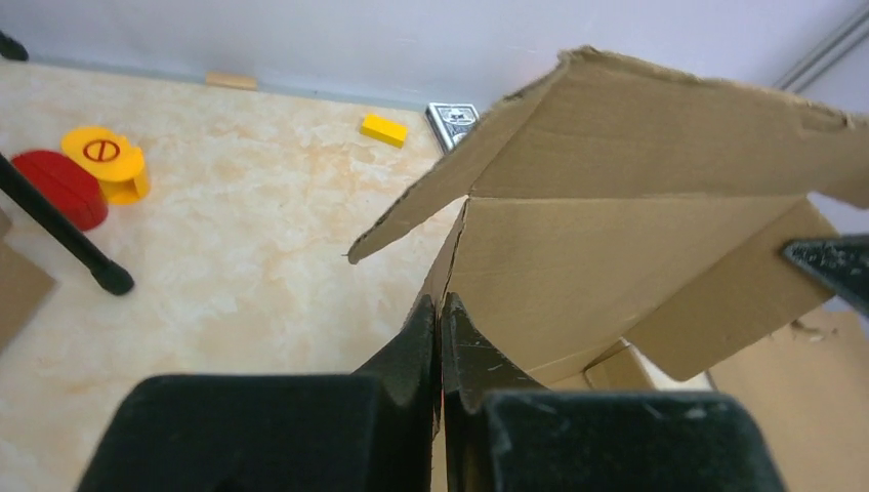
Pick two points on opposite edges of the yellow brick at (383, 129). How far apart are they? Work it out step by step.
Actual size ≈ 5.0 cm
Edges: (362, 122), (405, 137)
Size in the image = √((405 − 362)² + (137 − 122)²) = 46 px
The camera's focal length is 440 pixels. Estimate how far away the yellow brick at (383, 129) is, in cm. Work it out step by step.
Distance from the camera = focal length × actual size / size in the image = 440 × 5.0 / 46 = 47.8 cm
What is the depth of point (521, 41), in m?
0.55
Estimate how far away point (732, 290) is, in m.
0.30
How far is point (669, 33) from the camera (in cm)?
57.8
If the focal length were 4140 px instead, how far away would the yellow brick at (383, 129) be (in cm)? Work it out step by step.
Distance from the camera = focal length × actual size / size in the image = 4140 × 5.0 / 46 = 450.0 cm
